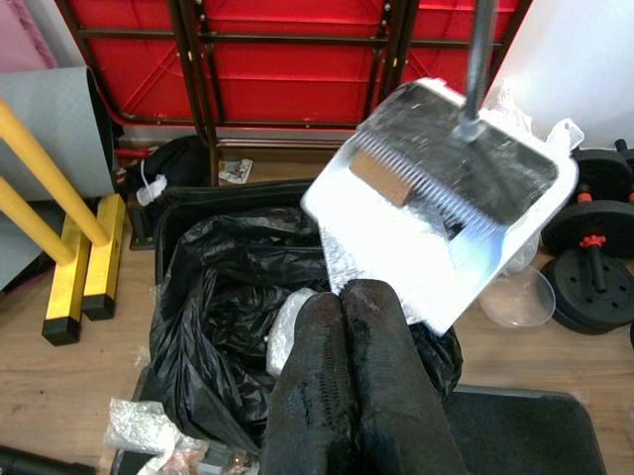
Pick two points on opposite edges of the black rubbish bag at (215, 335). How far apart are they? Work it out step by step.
True span ≈ 39.3 cm
Endpoints: (177, 426), (270, 207)
Apparent span = sqrt((270 - 177)^2 + (426 - 207)^2) = 238 px
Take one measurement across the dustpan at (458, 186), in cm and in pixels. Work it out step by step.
True span ≈ 22.7 cm
Endpoints: (376, 110), (522, 246)
Apparent span = sqrt((522 - 376)^2 + (246 - 110)^2) = 200 px
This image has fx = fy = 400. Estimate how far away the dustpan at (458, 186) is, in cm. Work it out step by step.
Distance = focal length * true span / apparent span = 400 * 22.7 / 200 = 45.4 cm
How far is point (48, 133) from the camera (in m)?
0.76
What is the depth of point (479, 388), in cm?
87.0
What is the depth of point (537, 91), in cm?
101.0
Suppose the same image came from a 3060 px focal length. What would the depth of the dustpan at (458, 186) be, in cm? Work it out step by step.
Distance = focal length * true span / apparent span = 3060 * 22.7 / 200 = 347.3 cm
